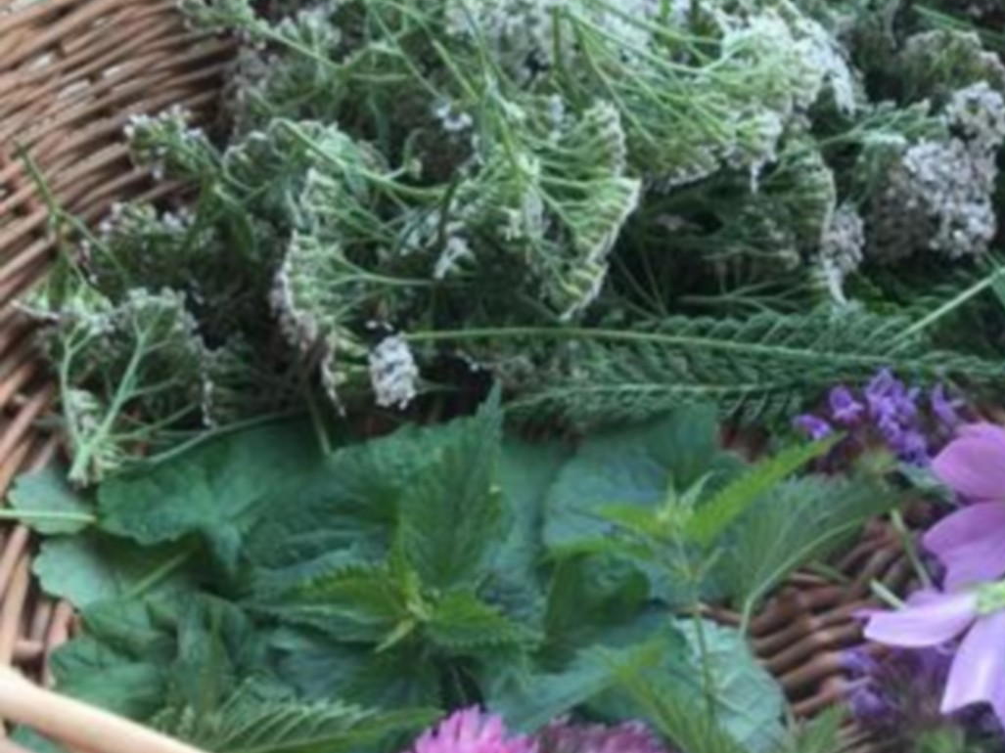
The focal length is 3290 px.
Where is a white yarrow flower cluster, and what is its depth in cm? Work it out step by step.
Location: (941, 185)
Edges: (891, 263), (1000, 93)
Apparent size = sqrt((1000 - 891)^2 + (263 - 93)^2) = 202 px
True size: about 4.8 cm
Distance = focal length * true size / apparent size = 3290 * 4.8 / 202 = 78.2 cm
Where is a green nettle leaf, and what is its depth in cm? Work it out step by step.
Location: (292, 730)
Edges: (157, 728), (438, 716)
Apparent size = sqrt((438 - 157)^2 + (728 - 716)^2) = 281 px
True size: about 5.2 cm
Distance = focal length * true size / apparent size = 3290 * 5.2 / 281 = 60.9 cm
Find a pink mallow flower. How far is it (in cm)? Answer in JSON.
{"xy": [983, 644], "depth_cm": 63.4}
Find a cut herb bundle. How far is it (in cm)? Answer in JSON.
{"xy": [592, 177], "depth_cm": 71.5}
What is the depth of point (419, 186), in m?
0.752
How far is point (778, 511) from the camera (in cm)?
64.8
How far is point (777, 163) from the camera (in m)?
0.753
